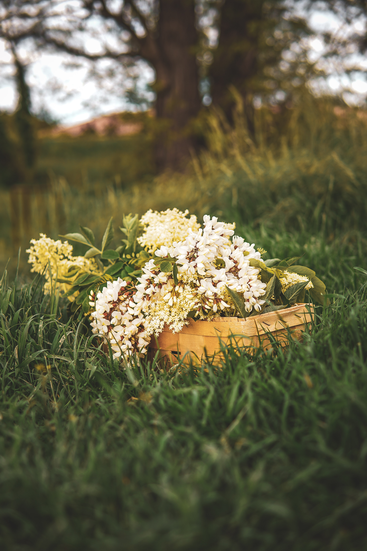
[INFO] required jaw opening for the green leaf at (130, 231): 0.036 meters.
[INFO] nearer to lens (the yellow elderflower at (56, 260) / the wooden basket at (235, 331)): The wooden basket.
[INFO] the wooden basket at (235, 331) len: 0.305 meters.
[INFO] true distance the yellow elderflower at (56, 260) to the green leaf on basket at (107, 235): 0.135 meters.
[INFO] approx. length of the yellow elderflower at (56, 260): 0.159 meters.
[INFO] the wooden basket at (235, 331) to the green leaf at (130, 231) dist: 0.325 meters.
